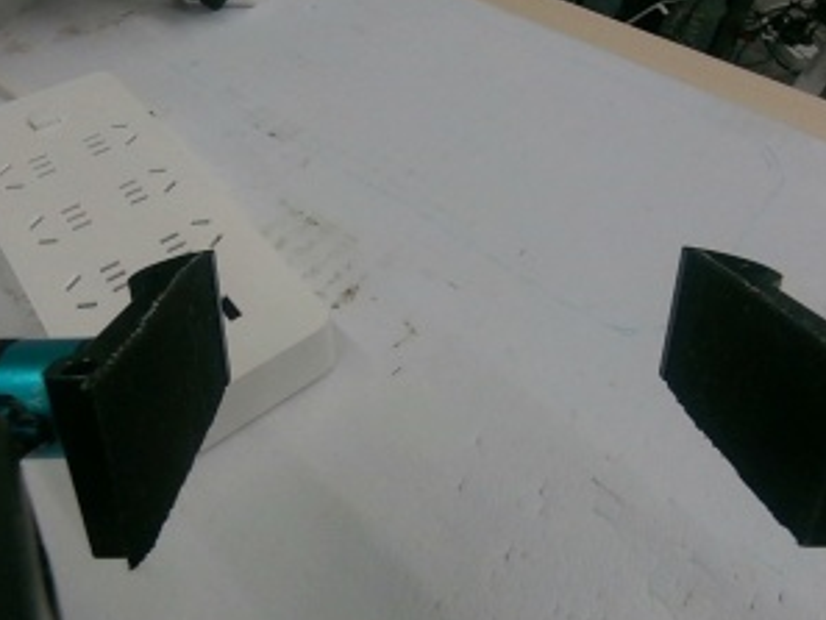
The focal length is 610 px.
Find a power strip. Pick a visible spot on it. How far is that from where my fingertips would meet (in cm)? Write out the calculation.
Where the fingertips would meet: pixel (444, 354), depth ≈ 11.2 cm
Power strip: pixel (101, 201), depth ≈ 25.7 cm
Ahead = object depth - fingertip depth = 25.7 - 11.2 = 14.5 cm
Right of the fingertips ≈ -13.5 cm
Down from the fingertips ≈ -5.7 cm
Distance = √(ahead² + right² + down²) = √(14.5² + (-13.5)² + (-5.7)²) = 20.6 cm
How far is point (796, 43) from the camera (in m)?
1.644
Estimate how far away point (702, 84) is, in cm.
38.4
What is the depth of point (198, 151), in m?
0.326
